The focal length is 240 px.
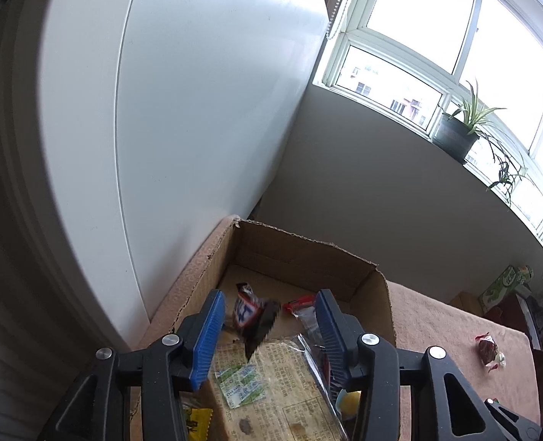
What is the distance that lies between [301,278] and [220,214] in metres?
0.144

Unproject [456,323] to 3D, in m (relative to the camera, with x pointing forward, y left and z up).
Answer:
(0.277, -0.316, -0.169)

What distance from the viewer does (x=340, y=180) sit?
707mm

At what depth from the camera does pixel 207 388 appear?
12.6cm

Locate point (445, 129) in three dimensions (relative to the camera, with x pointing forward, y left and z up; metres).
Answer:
(0.552, -0.549, 0.297)

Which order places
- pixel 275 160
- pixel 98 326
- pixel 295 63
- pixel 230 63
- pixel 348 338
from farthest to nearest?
pixel 275 160 > pixel 295 63 > pixel 230 63 > pixel 98 326 > pixel 348 338

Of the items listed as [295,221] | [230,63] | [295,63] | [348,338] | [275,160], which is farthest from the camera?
[295,221]

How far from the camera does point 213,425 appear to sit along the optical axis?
0.105 meters

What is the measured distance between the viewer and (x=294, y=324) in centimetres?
21.9

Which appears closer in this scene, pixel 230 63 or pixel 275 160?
pixel 230 63

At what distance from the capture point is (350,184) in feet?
2.307

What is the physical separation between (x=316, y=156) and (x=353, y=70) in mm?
898

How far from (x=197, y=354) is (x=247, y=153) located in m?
0.297

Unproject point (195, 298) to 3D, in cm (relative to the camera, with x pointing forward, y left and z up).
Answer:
(16.2, 5.6, -5.7)

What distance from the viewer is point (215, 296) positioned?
108 mm

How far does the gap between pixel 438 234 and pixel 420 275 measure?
20.5 centimetres

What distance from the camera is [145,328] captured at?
171 mm

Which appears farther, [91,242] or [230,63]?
[230,63]

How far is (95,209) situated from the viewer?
82 millimetres

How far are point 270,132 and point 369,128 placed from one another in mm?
353

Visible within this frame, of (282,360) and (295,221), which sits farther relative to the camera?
(295,221)

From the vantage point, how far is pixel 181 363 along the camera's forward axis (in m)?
0.067

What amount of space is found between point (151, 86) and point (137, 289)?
5.25 inches
